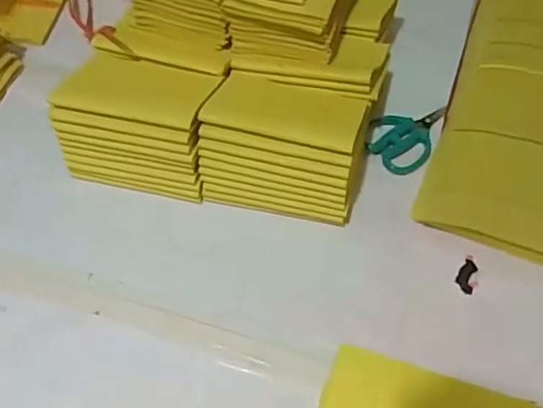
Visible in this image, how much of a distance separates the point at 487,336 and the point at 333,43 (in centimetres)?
35.8

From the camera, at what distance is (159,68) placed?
0.674 meters

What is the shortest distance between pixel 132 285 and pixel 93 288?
3.9 cm

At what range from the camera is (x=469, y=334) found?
549 millimetres

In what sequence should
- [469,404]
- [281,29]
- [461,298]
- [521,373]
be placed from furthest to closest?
[281,29] > [461,298] > [521,373] > [469,404]

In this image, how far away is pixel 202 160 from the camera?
1.991ft

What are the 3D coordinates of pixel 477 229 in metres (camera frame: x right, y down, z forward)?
(0.218, 0.027, 0.603)

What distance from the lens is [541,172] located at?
1.898 ft

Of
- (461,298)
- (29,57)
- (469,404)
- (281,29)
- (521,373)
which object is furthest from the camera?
(29,57)

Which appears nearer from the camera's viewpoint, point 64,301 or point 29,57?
point 64,301

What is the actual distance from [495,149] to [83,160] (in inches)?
17.45

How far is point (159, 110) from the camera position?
0.667 meters

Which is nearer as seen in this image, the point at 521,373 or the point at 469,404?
the point at 469,404

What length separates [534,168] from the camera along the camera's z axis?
0.580m

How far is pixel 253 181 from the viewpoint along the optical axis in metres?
0.606

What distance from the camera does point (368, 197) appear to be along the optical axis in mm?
642

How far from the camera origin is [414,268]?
1.933 feet

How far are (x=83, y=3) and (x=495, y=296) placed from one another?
2.286 feet

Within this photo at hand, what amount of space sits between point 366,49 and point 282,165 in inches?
8.07

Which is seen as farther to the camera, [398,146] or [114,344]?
[398,146]

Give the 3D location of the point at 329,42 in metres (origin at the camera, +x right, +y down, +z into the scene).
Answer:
(0.064, -0.180, 0.633)

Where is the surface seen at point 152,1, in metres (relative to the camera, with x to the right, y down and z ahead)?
(-0.137, -0.234, 0.657)

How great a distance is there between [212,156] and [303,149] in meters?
0.099
